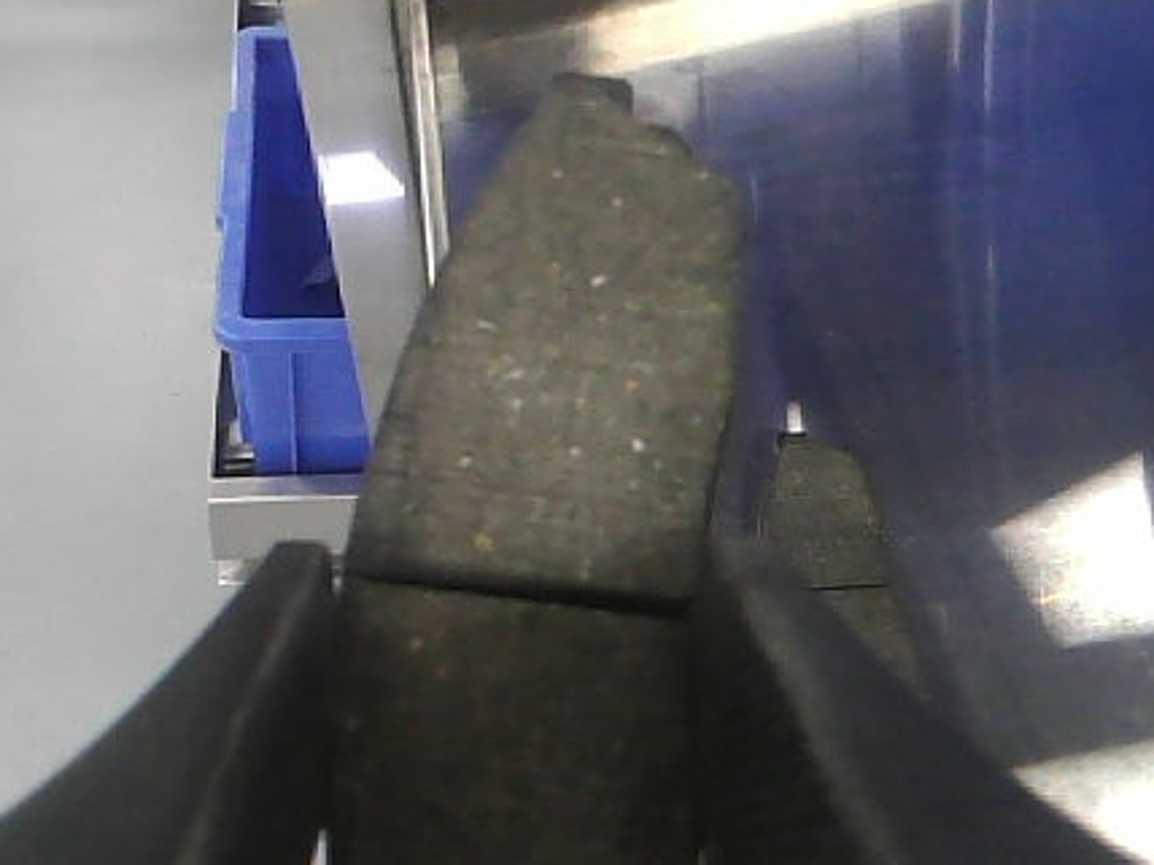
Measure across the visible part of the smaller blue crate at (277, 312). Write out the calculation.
Real size ≈ 30.0 cm
Opposite edges: (234, 94), (310, 472)
Apparent size = sqrt((310 - 234)^2 + (472 - 94)^2) = 386 px
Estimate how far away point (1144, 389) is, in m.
0.414
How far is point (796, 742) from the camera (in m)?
0.089
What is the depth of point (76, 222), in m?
1.667
